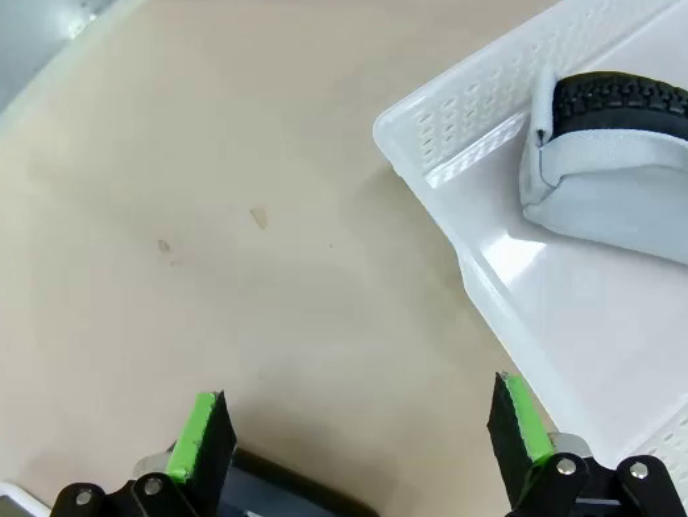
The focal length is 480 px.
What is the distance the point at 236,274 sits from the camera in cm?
25.5

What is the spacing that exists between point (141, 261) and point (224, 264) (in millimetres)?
54

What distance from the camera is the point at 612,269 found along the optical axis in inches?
8.82

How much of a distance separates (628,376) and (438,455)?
0.358 ft

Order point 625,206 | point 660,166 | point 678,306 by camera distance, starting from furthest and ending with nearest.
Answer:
point 678,306 > point 625,206 > point 660,166

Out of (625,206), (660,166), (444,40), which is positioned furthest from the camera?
(444,40)

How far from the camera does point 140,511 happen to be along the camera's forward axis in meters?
0.09

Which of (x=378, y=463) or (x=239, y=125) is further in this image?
(x=239, y=125)

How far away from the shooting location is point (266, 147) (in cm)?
26.2

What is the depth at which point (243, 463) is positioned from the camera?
0.738ft

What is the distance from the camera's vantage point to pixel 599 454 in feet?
0.68

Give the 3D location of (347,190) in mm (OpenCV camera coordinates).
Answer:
(2, -36, 252)

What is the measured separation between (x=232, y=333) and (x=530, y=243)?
0.16 m

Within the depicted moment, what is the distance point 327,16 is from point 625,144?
0.634 feet

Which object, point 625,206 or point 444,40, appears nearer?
point 625,206

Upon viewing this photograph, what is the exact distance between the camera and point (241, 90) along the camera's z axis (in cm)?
26.9

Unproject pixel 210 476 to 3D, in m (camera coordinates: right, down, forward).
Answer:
(-0.033, 0.055, 0.109)

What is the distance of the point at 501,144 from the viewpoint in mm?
240

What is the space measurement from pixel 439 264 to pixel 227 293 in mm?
114

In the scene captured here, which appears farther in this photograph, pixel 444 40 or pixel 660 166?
pixel 444 40

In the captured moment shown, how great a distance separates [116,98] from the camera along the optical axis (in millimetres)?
284

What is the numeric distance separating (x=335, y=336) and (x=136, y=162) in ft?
0.53

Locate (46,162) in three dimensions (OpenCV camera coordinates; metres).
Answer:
(-0.209, -0.067, 0.287)
